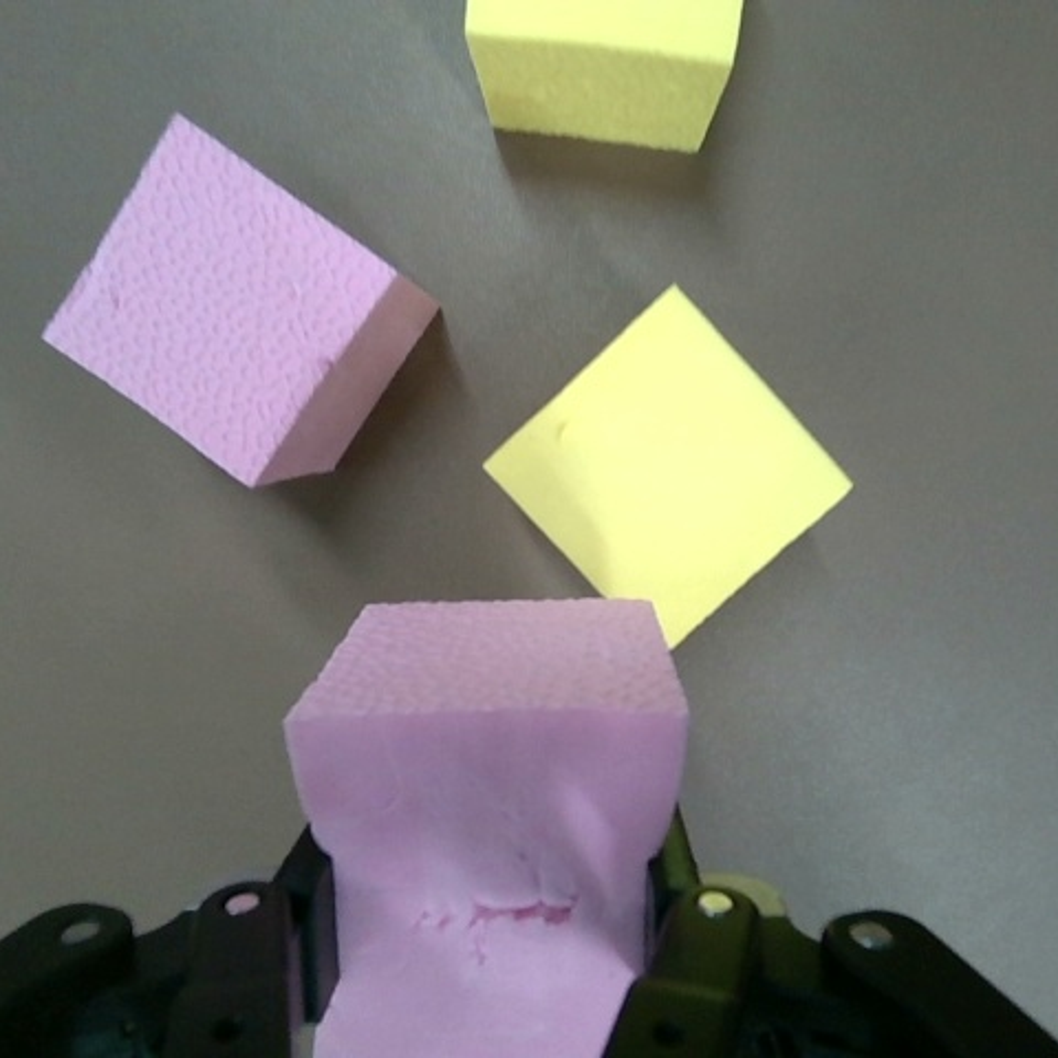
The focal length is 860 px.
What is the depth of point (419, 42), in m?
0.24
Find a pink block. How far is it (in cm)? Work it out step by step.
Pixel: (225, 307)
Edges: (162, 419), (311, 211)
Size in pixels = √((311 − 162)² + (419 − 211)²) = 256 px
Real size ≈ 5.8 cm
Distance from the camera = focal length × real size / size in pixels = 860 × 5.8 / 256 = 19.5 cm
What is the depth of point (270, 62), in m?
0.24
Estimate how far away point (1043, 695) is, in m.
0.26
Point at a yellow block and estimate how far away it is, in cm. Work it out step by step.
Pixel: (666, 468)
Edges: (578, 376), (759, 569)
Size in pixels = √((759 − 578)² + (569 − 376)²) = 265 px
Real size ≈ 6.1 cm
Distance from the camera = focal length × real size / size in pixels = 860 × 6.1 / 265 = 19.8 cm
